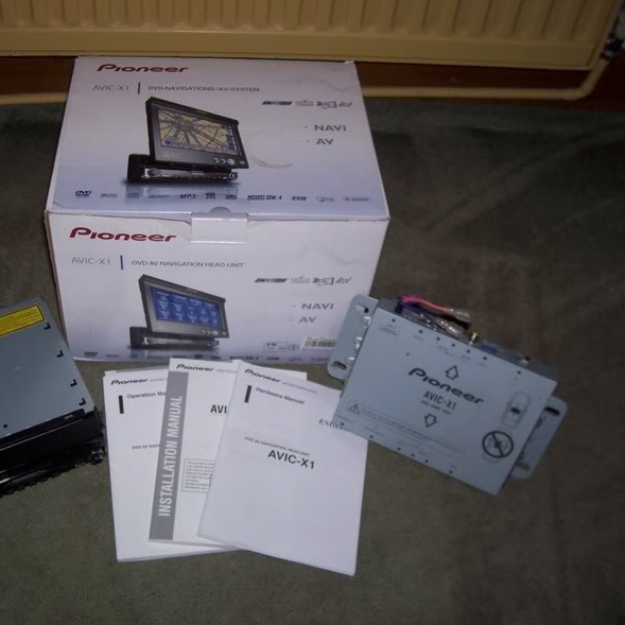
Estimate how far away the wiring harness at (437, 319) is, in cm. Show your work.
Edge pixels: (398, 297), (477, 335)
Physical size ≈ 8.5 cm
Apparent size = √((477 − 398)² + (335 − 297)²) = 88 px
Focal length ≈ 830 px
Distance = focal length × physical size ÷ apparent size = 830 × 8.5 ÷ 88 = 80.2 cm
